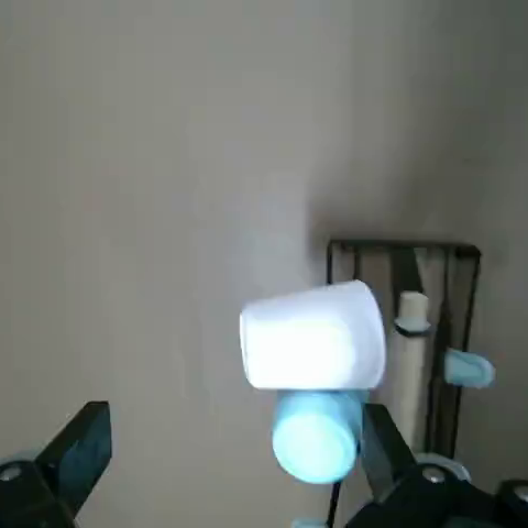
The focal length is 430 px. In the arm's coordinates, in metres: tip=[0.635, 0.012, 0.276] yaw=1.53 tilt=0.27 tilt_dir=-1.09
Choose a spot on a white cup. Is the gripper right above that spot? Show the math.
White cup: at (315, 340)
Where the gripper would land: (300, 294)
Offset right in the image ≈ 0.013 m
Offset up in the image ≈ -0.022 m
Image right, in the arm's axes = (cos(yaw), sin(yaw)) = (cos(1.53), sin(1.53)) = (0.041, 0.999)
Image up, in the arm's axes = (-sin(yaw), cos(yaw)) = (-0.999, 0.041)
Move = offset right * image right + offset up * image up = 0.013 * (0.041, 0.999) + (-0.022) * (-0.999, 0.041) = (0.023, 0.012) m
Goal = tip + move = (0.635, 0.012) + (0.023, 0.012) = (0.658, 0.024) m
Distance to move = sqrt(0.023^2 + 0.012^2) = 0.026 m
Lined up (within 0.02 m)? 0.026 >= 0.02, so no
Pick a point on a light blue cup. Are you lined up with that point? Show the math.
Light blue cup: at (317, 431)
Where the gripper would land: (300, 294)
Offset right in the image ≈ 0.016 m
Offset up in the image ≈ -0.087 m
Image right, in the arm's axes = (cos(yaw), sin(yaw)) = (cos(1.53), sin(1.53)) = (0.041, 0.999)
Image up, in the arm's axes = (-sin(yaw), cos(yaw)) = (-0.999, 0.041)
Move = offset right * image right + offset up * image up = 0.016 * (0.041, 0.999) + (-0.087) * (-0.999, 0.041) = (0.088, 0.012) m
Goal = tip + move = (0.635, 0.012) + (0.088, 0.012) = (0.723, 0.024) m
Distance to move = sqrt(0.088^2 + 0.012^2) = 0.089 m
Lined up (within 0.02 m)? 0.089 >= 0.02, so no
